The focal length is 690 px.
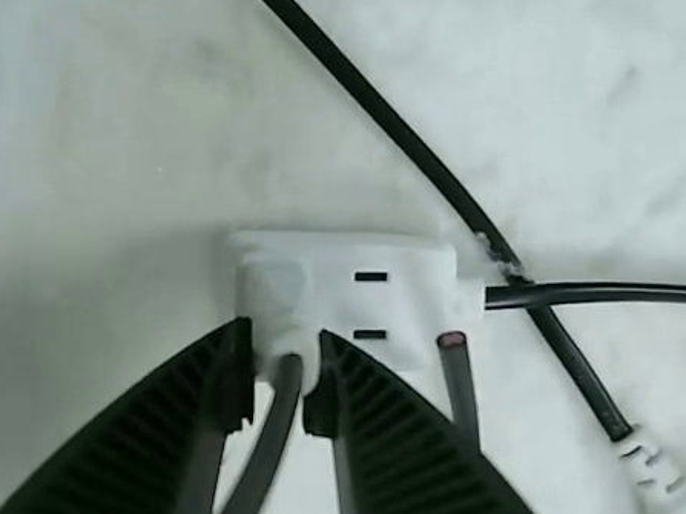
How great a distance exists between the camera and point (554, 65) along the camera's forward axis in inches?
6.51

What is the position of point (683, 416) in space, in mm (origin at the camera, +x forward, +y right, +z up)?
(175, 84, -40)

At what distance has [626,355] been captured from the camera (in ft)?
0.567

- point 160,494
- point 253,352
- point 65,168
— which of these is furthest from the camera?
point 65,168

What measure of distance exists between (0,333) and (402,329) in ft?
0.312

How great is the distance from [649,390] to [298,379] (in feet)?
0.320

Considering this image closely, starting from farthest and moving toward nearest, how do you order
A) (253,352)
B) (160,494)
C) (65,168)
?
(65,168), (253,352), (160,494)

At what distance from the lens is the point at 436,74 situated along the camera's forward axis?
0.164 m

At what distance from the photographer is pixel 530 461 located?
174mm

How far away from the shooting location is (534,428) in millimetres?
173

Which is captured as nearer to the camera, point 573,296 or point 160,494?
point 160,494

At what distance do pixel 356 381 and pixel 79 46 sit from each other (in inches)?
4.03

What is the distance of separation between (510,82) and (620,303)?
0.060m

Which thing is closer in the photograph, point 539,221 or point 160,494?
point 160,494

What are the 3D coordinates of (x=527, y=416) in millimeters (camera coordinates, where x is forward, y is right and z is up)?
(173, 45, -40)

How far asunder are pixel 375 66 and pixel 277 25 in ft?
0.081

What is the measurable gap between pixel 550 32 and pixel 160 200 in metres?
0.099

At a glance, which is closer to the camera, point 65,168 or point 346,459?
point 346,459

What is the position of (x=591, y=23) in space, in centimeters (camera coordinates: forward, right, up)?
(16.5, 5.8, 5.4)

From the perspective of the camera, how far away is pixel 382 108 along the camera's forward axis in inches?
6.35

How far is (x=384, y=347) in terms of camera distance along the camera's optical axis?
156mm

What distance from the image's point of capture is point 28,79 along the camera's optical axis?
159mm

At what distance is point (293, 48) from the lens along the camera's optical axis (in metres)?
0.162
